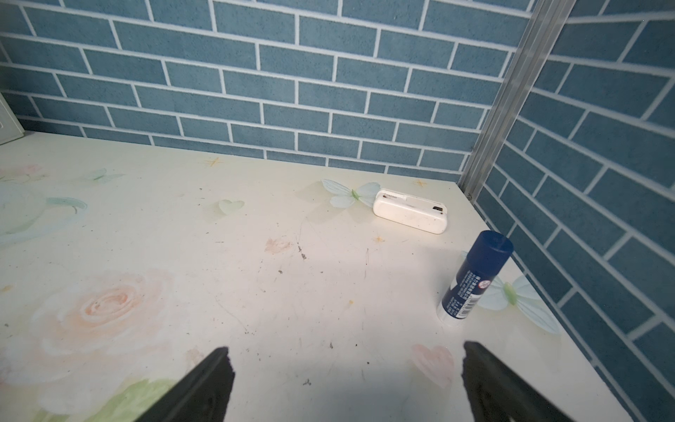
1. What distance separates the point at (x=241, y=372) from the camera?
approx. 180 millimetres
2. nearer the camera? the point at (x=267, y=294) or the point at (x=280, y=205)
the point at (x=267, y=294)
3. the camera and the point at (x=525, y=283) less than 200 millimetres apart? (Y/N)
N
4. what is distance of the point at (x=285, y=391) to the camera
approx. 174 millimetres
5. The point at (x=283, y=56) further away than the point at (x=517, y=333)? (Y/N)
Y
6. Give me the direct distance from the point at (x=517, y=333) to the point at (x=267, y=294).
approx. 251 millimetres
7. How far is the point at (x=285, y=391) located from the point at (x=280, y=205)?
approx. 227 millimetres
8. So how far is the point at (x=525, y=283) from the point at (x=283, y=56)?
approx. 463 millimetres
